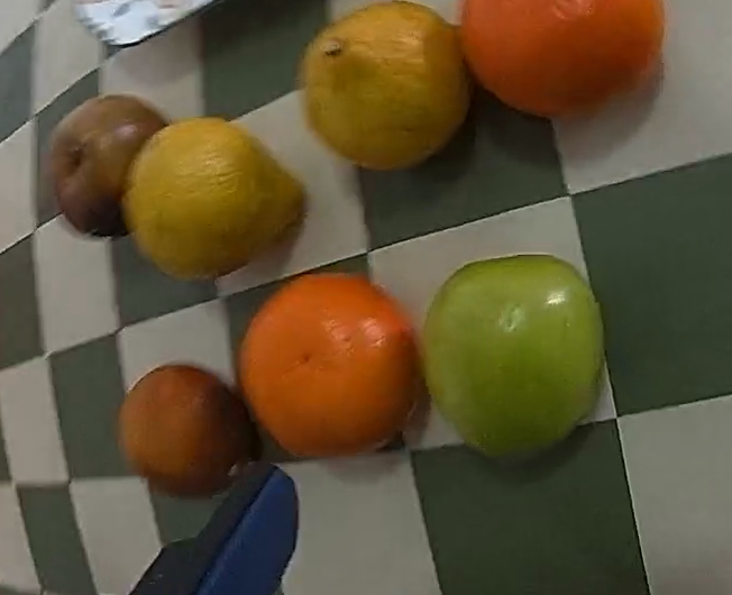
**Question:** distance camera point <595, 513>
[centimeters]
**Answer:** about 21.1 cm

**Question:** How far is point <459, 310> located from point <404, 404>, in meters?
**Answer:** about 0.044 m

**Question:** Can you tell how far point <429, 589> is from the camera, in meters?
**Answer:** about 0.245 m

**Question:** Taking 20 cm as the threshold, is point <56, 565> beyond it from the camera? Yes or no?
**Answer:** yes

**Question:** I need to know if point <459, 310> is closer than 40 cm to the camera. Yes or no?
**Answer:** yes

